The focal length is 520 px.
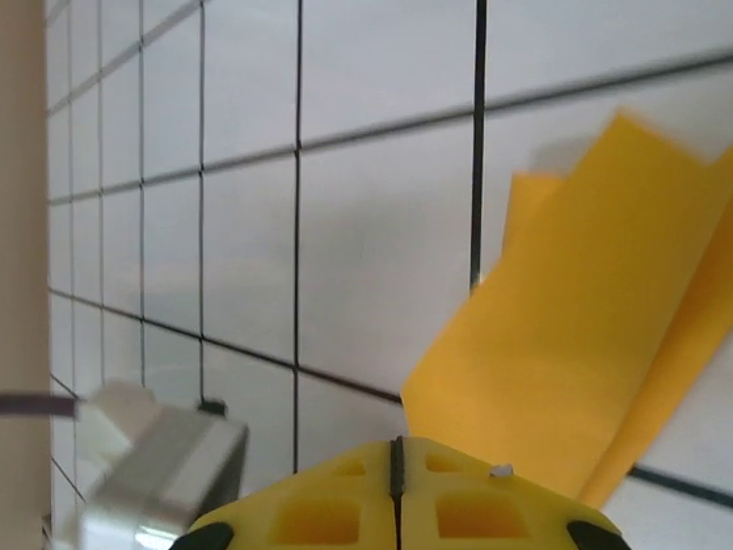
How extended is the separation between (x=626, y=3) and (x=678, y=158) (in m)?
0.044

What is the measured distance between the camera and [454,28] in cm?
16.9

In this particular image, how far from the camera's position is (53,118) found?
0.587m

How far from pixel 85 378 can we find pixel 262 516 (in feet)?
1.710

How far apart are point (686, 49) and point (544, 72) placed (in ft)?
0.121

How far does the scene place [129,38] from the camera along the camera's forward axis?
15.70 inches

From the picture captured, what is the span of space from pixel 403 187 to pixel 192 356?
20.2 centimetres

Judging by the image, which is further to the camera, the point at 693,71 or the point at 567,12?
the point at 567,12

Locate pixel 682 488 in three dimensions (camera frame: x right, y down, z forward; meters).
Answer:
(0.077, 0.052, 0.121)

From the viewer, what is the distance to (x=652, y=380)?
0.125 m

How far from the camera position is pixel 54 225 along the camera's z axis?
0.594 metres

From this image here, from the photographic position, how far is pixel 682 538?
12.1 cm

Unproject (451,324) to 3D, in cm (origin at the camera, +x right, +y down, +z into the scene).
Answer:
(2.8, 1.6, 16.9)

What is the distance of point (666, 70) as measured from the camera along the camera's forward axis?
0.122 meters

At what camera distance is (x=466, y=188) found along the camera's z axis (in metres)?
0.167

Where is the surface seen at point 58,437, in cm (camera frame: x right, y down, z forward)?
(-35.2, 18.6, 60.0)

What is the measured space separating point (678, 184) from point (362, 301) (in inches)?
4.73

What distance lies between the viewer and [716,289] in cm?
11.5

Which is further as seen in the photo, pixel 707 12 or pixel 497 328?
pixel 497 328

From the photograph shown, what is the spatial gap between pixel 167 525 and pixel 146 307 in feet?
0.985

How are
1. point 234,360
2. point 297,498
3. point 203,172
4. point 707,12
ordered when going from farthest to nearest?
point 203,172, point 234,360, point 707,12, point 297,498

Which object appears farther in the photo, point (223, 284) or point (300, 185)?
point (223, 284)

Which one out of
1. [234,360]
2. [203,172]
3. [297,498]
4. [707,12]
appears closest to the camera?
[297,498]
